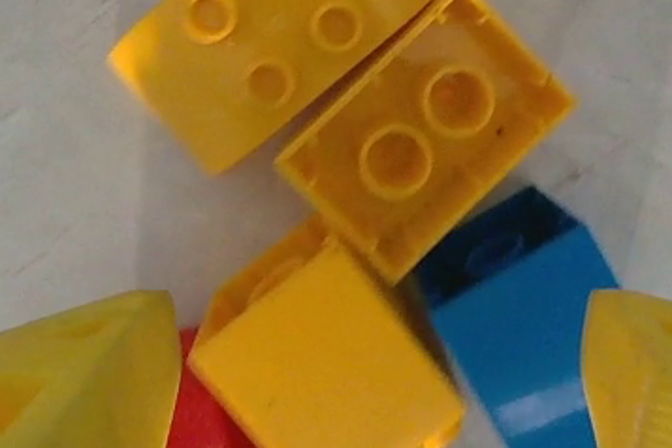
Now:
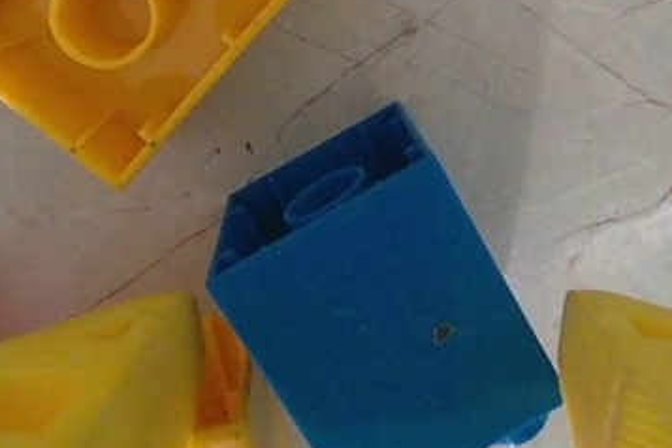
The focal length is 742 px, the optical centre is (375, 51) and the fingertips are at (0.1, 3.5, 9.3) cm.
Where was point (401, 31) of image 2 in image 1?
[568, 175]
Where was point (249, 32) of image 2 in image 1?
[490, 183]
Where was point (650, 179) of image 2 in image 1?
out of view
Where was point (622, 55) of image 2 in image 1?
out of view
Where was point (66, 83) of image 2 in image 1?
[365, 206]
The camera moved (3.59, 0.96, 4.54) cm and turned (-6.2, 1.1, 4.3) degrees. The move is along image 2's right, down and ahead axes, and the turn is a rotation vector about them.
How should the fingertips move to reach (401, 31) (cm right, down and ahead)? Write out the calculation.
Match in image 1: (568, 175)
Lens distortion: small
With the camera's turn undone = (568, 175) rotated by (6.2, -1.1, -4.3) degrees = (556, 79)
Shift in x = 556 - 401 = 155 px
Pixels from centre = 556 - 375 = 181 px
Depth = (focal length · move right - pixels from centre · move ahead) / shift = (742 · 3.59 - 181 · 4.54) / 155 = (2663.78 - 821.74) / 155 = 1842.04 / 155 = 11.9 cm
Right of the camera = (x - centre x) · depth / focal length = (401 - 375) · 11.9 / 742 = 0.4 cm
Down from the camera = (y - centre y) · depth / focal length = (31 - 51) · 11.9 / 742 = -0.3 cm
Offset = (right, down, depth) - fingertips = (0.4, -0.3, 11.9) - (0.1, 3.5, 9.3) = (0.3, -3.8, 2.6) cm
Between the fingers? no
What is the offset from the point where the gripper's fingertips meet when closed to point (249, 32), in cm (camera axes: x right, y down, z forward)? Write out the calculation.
Match in image 1: (490, 183)
Lens distortion: small
With the camera's turn undone = (490, 183) rotated by (6.2, -1.1, -4.3) degrees = (481, 93)
Shift in x = 481 - 249 = 232 px
Pixels from centre = 481 - 375 = 106 px
Depth = (focal length · move right - pixels from centre · move ahead) / shift = (742 · 3.59 - 106 · 4.54) / 232 = (2663.78 - 481.24) / 232 = 2182.54 / 232 = 9.4 cm
Right of the camera = (x - centre x) · depth / focal length = (249 - 375) · 9.4 / 742 = -1.6 cm
Down from the camera = (y - centre y) · depth / focal length = (32 - 51) · 9.4 / 742 = -0.2 cm
Offset = (right, down, depth) - fingertips = (-1.6, -0.2, 9.4) - (0.1, 3.5, 9.3) = (-1.7, -3.7, 0.1) cm
Between the fingers? no
